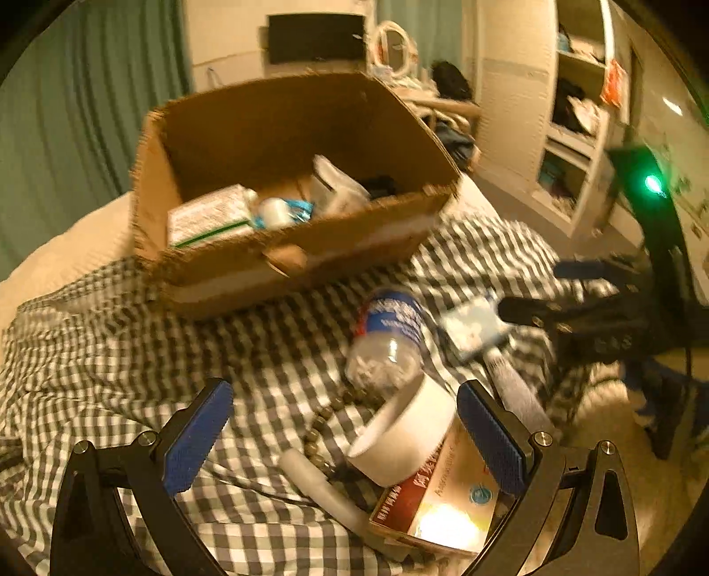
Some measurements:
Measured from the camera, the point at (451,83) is 1.55 meters away.
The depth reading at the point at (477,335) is 0.24 meters.
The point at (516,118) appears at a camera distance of 1.43 meters.
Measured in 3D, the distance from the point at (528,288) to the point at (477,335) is 0.09 meters.
